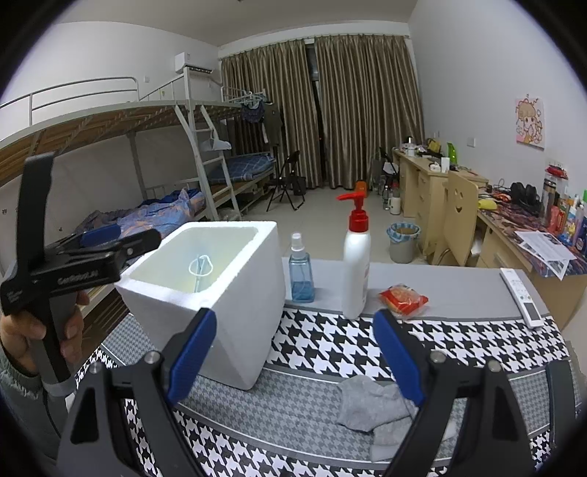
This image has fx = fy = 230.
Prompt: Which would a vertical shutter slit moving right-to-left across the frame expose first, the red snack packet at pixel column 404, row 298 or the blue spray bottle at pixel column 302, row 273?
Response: the red snack packet

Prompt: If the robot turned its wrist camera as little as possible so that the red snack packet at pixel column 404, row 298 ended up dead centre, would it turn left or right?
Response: right

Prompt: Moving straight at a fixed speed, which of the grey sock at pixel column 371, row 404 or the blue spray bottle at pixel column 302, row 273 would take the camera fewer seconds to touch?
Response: the grey sock

